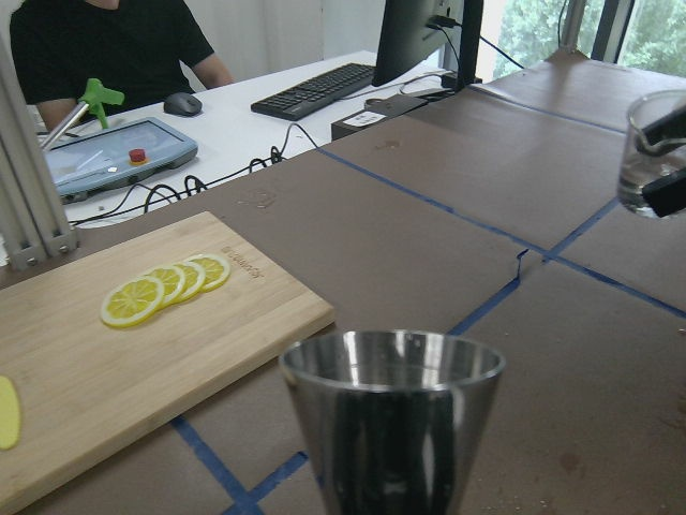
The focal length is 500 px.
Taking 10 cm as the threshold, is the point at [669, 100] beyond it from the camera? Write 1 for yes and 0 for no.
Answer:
1
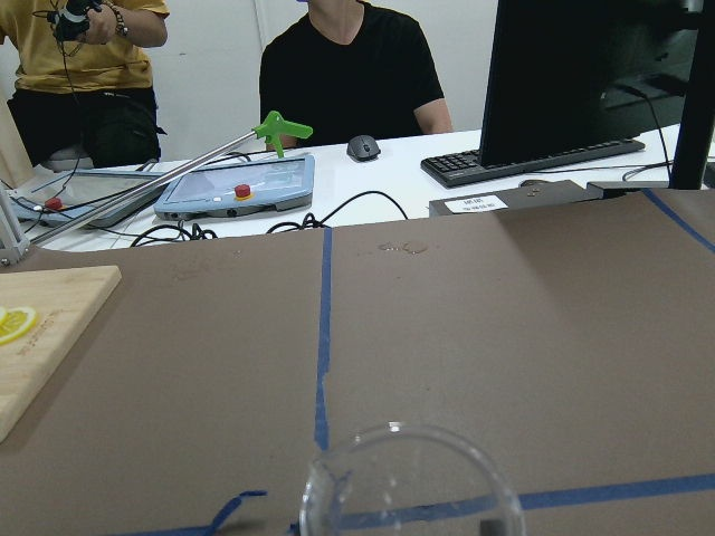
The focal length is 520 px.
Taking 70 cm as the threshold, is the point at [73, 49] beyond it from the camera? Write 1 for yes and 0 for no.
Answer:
1
